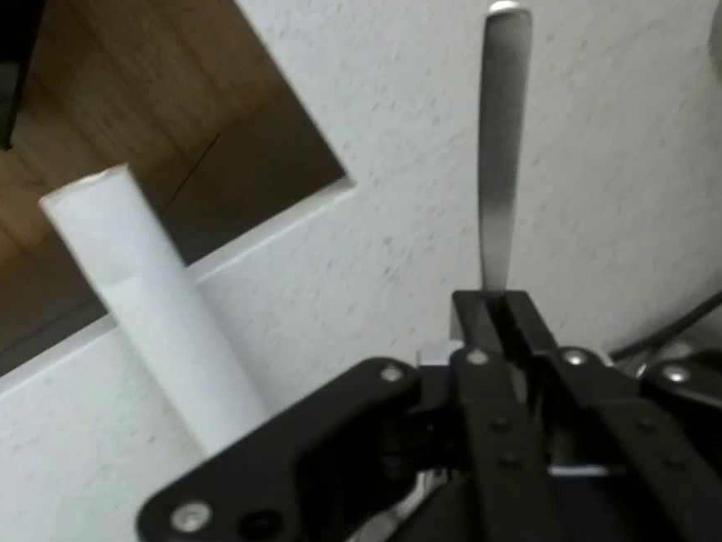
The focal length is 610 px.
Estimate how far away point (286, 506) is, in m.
0.09
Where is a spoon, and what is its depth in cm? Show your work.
Location: (502, 133)
Edge pixels: (478, 144), (520, 147)
Apparent size = sqrt((520 - 478)^2 + (147 - 144)^2) = 42 px
Real size: about 1.3 cm
Depth = focal length * real size / apparent size = 610 * 1.3 / 42 = 18.9 cm
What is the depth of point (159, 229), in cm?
31.0
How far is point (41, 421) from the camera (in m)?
0.38
